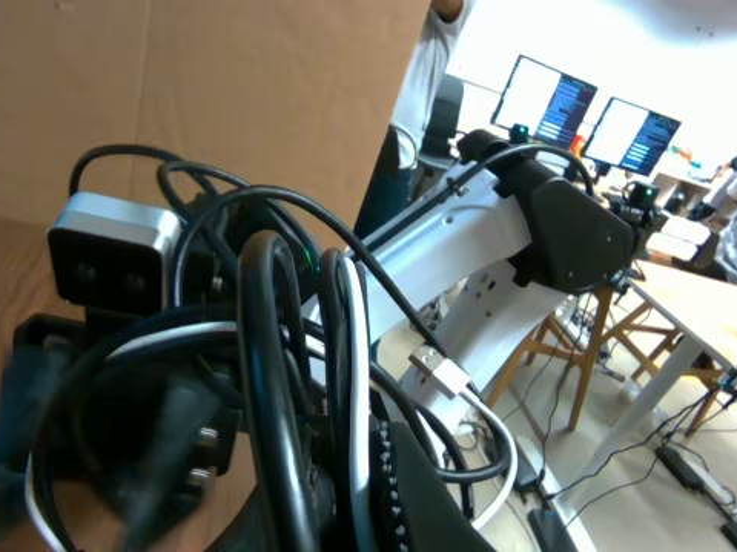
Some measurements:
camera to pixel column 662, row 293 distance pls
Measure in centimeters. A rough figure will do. I'd estimate 170 centimeters.
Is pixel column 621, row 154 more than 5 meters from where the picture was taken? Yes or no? No.
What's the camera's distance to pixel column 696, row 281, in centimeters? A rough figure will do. Close to 199 centimeters.
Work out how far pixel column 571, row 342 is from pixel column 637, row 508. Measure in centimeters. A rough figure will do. Around 74 centimeters, point to point.
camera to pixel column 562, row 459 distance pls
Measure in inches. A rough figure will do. Roughly 81 inches from the viewpoint.
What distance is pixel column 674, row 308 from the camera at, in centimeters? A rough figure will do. 160 centimeters or so.
